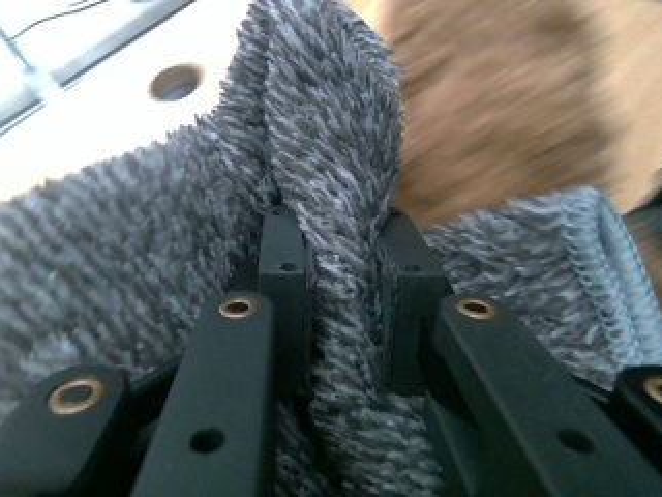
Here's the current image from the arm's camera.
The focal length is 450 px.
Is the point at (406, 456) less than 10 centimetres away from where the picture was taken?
yes
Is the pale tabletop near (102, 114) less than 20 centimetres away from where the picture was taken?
no
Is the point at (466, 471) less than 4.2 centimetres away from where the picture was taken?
no
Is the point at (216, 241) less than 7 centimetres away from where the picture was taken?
no
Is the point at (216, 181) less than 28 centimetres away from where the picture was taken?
yes
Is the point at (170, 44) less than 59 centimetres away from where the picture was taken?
yes
